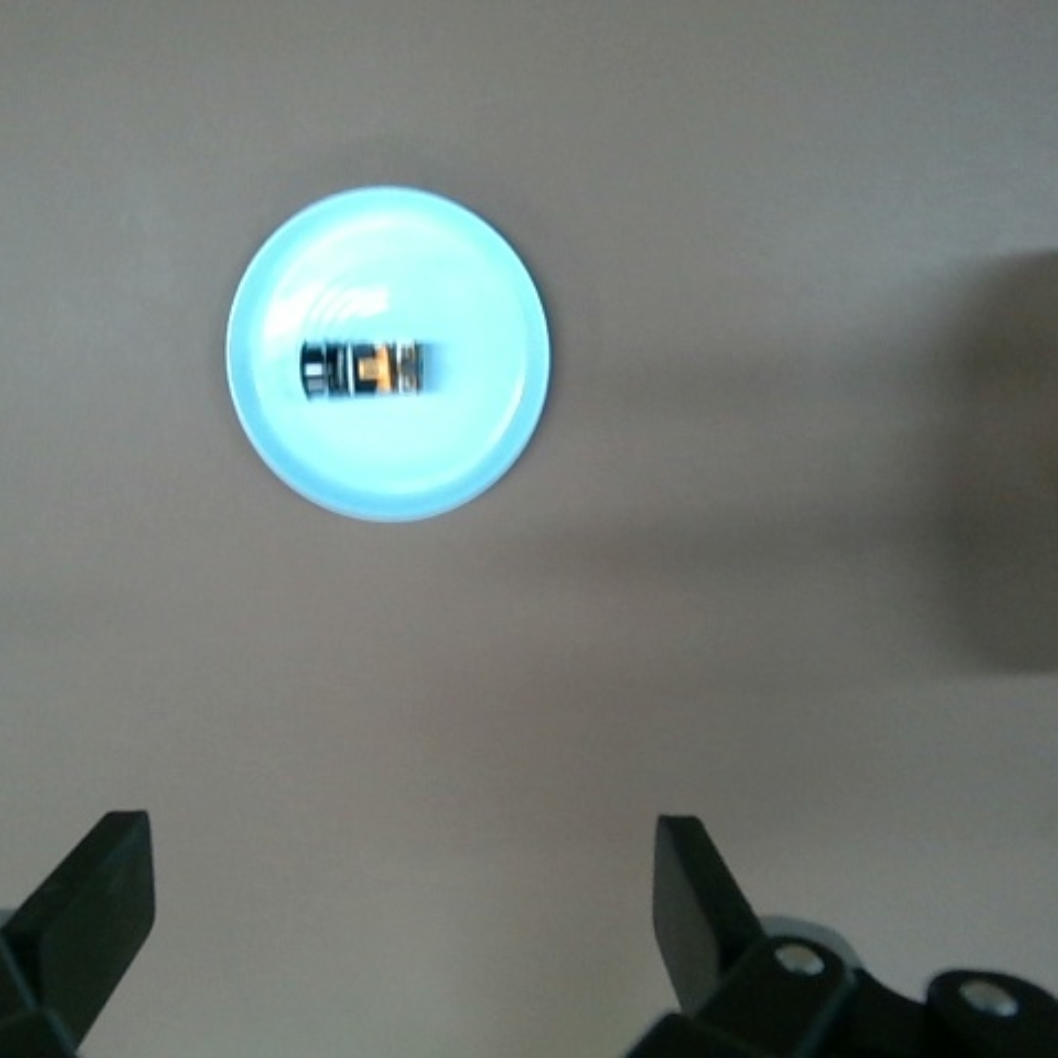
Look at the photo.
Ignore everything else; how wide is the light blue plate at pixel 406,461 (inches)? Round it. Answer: 7 inches
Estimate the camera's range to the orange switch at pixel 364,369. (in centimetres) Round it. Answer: 48 centimetres
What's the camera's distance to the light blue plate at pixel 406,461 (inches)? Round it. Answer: 20 inches
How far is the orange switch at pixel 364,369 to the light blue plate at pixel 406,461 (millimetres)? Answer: 64 millimetres
